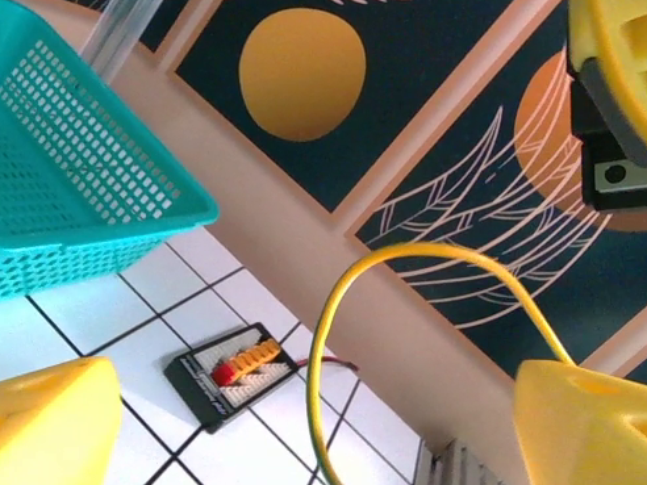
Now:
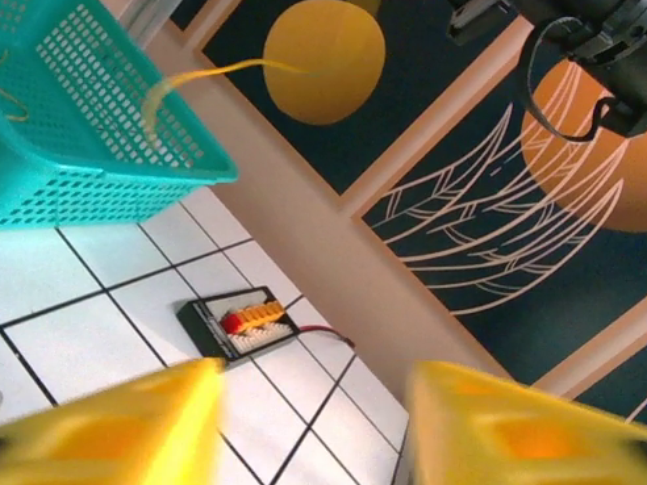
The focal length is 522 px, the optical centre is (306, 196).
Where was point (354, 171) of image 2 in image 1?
[344, 186]
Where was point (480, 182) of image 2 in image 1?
[475, 189]
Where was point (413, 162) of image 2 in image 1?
[404, 173]
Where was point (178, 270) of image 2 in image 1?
[164, 318]
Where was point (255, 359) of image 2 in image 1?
[252, 407]
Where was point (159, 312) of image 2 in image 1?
[144, 372]
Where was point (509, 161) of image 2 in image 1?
[504, 165]
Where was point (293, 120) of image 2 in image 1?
[276, 138]
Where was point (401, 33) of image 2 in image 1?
[381, 39]
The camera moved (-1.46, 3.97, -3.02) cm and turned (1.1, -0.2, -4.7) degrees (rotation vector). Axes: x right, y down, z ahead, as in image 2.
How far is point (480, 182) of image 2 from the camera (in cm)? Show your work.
Same point in image 1: (475, 189)
Lens distortion: small
With the camera's turn undone = (475, 189) rotated by (-1.1, 0.2, 4.7) degrees = (477, 213)
Disparity in y = 213 - 182 = 31 px
Pixels from centre = 213 - 196 = 17 px
Depth = (focal length * move down - pixels from centre * move ahead) / disparity = (522 * 3.97 - 17 * (-3.02)) / 31 = (2072.34 - (-51.34)) / 31 = 2123.68 / 31 = 68.5 cm
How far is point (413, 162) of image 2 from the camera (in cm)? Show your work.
Same point in image 1: (404, 173)
Lens distortion: small
With the camera's turn undone = (404, 173) rotated by (-1.1, 0.2, 4.7) degrees = (407, 191)
Disparity in y = 191 - 162 = 29 px
Pixels from centre = 191 - 196 = -5 px
Depth = (focal length * move down - pixels from centre * move ahead) / disparity = (522 * 3.97 - (-5) * (-3.02)) / 29 = (2072.34 - 15.1) / 29 = 2057.24 / 29 = 70.9 cm
